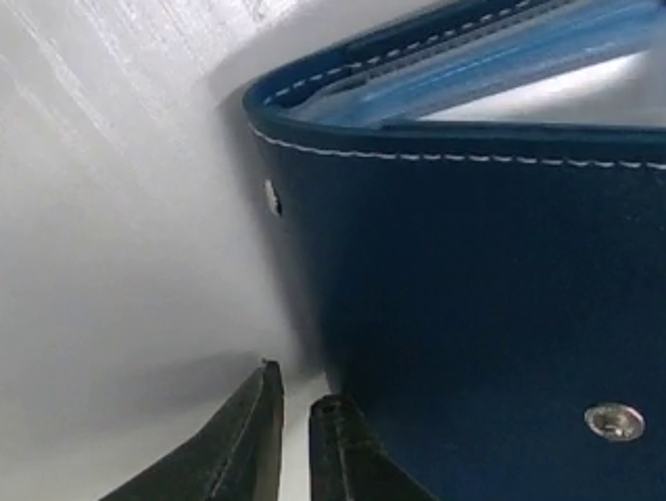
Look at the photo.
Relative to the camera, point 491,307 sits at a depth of 11.9 cm.
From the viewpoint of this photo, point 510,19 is 12.6 cm away.
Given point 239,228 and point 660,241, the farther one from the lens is point 239,228.
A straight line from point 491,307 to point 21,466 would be 8.3 cm long.
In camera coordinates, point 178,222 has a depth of 12.6 cm.
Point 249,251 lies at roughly 13.4 cm from the camera.
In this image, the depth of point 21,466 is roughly 13.6 cm.
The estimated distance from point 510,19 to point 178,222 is 5.9 cm.
